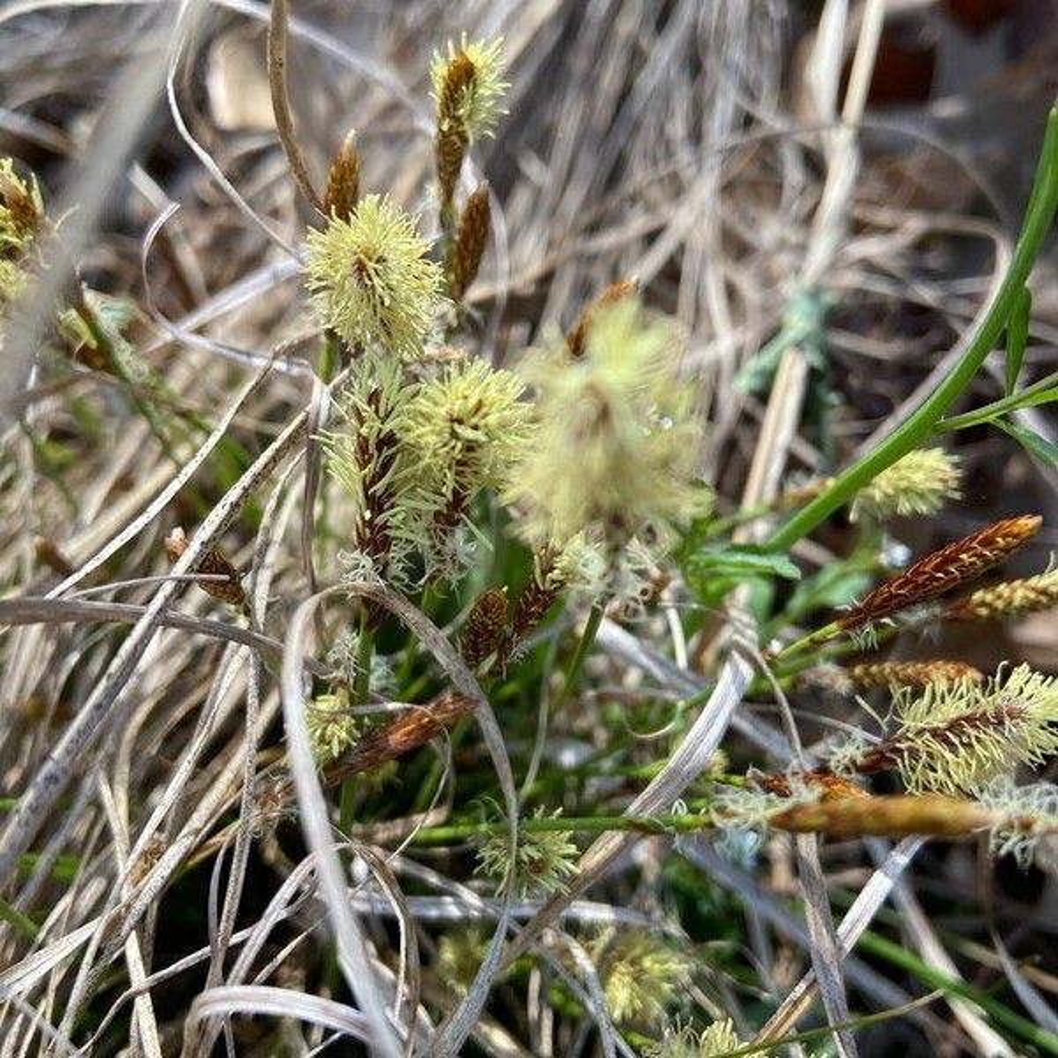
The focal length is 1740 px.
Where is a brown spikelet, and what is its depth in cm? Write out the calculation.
Location: (886, 817)
Edges: (767, 819), (995, 815)
Span in pixels = √((995 − 767)² + (819 − 815)²) = 228 px
Actual span ≈ 1.4 cm
Distance from the camera = focal length × actual span ÷ span in pixels = 1740 × 1.4 ÷ 228 = 10.7 cm
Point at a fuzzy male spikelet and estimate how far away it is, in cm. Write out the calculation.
Location: (609, 434)
Edges: (559, 547), (637, 302)
Span in pixels = √((637 − 559)² + (547 − 302)²) = 257 px
Actual span ≈ 1.5 cm
Distance from the camera = focal length × actual span ÷ span in pixels = 1740 × 1.5 ÷ 257 = 10.2 cm
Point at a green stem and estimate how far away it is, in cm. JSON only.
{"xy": [581, 655], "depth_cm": 13.8}
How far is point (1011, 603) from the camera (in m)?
0.13
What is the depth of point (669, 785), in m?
0.13
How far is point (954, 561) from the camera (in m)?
0.12
